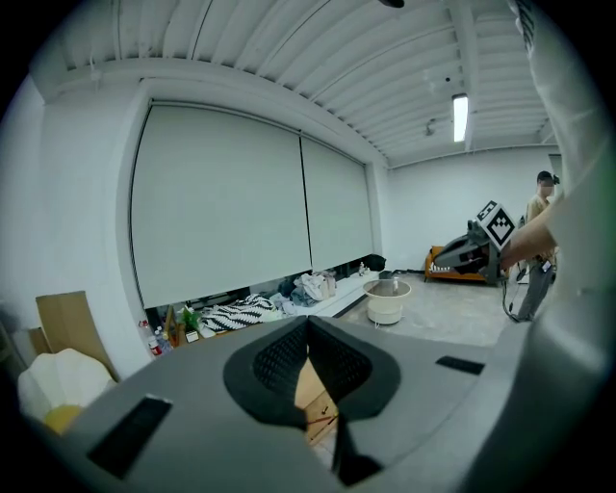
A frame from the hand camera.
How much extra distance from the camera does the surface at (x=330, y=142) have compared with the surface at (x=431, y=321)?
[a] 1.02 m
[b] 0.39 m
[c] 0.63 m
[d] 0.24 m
[c] 0.63 m
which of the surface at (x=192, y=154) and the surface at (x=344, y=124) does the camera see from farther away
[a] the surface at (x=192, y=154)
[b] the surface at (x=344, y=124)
[b] the surface at (x=344, y=124)
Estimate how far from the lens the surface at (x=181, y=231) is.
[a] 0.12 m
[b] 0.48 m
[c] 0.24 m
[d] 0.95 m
[d] 0.95 m
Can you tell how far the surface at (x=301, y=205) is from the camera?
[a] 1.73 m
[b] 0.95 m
[a] 1.73 m
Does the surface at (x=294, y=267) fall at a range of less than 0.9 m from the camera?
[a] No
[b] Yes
[a] No
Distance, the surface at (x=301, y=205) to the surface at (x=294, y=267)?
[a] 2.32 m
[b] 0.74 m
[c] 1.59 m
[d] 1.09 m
[b] 0.74 m
